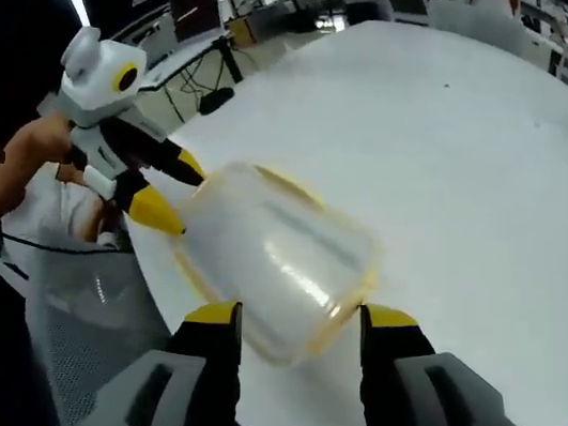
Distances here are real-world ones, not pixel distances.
The segment joining the spot at pixel (164, 295) and the spot at pixel (463, 130) has a length of 471 mm.
The 3D distance between the spot at pixel (157, 37) and the spot at pixel (451, 210) comes to 6069 mm.
The actual distance between the spot at pixel (313, 86) and the spot at pixel (167, 267) is close to 419 mm.
Between the spot at pixel (167, 267) and the spot at pixel (407, 59), the greater distance from the camera belongs to the spot at pixel (407, 59).
